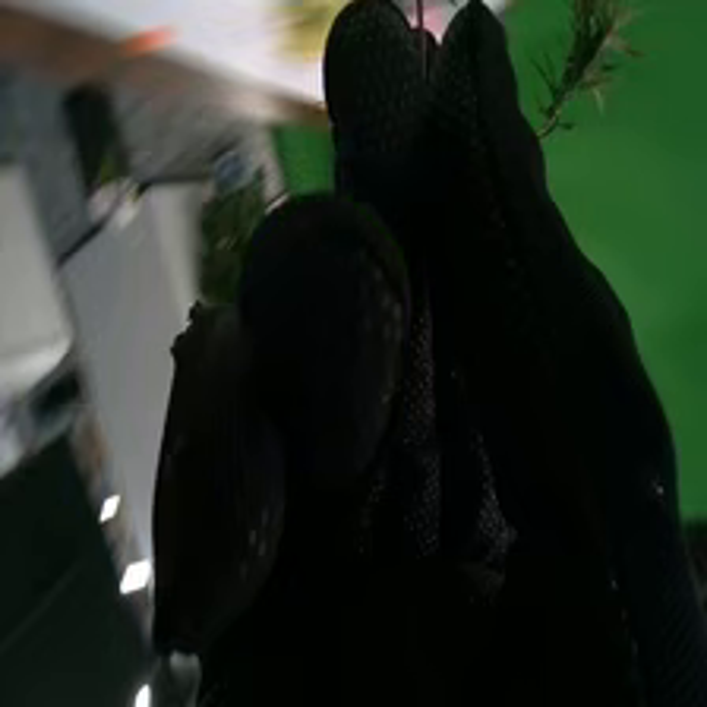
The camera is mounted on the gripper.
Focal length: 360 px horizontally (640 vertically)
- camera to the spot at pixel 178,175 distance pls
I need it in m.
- ~2.86 metres
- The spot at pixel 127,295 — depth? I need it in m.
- ~2.84 metres
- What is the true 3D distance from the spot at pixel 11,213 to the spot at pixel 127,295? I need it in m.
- ~1.17 metres
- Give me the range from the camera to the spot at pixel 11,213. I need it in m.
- ~1.69 metres
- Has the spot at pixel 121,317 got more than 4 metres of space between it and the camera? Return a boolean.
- False
